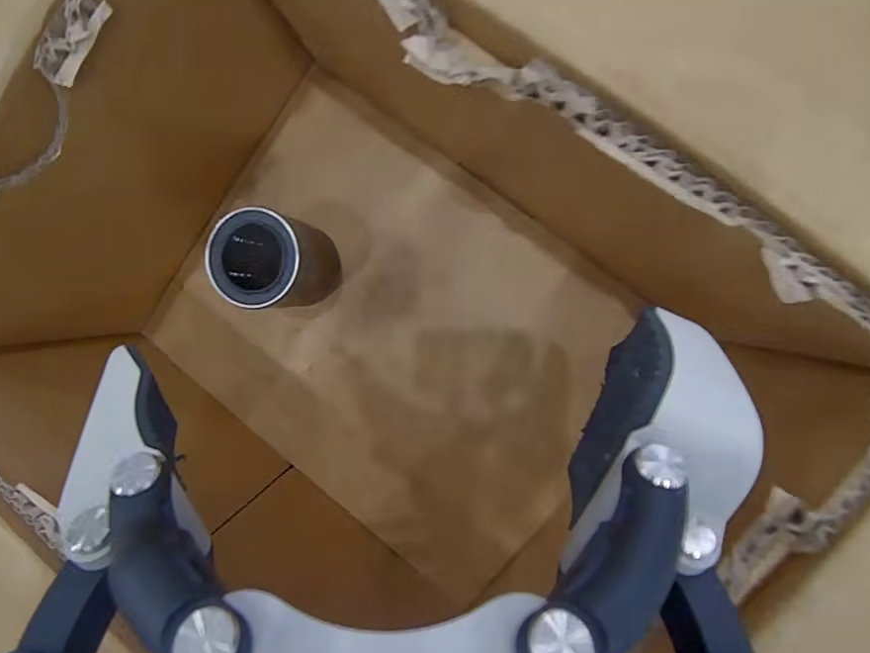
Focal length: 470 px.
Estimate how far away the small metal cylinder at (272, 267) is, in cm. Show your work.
Actual span ≈ 4.8 cm
Edge pixels: (268, 208), (275, 306)
Span in pixels = √((275 - 268)² + (306 - 208)²) = 98 px
Depth = focal length × actual span / span in pixels = 470 × 4.8 / 98 = 23.0 cm
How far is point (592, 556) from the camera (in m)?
0.069
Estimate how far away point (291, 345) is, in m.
0.306
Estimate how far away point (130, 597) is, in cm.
6.8
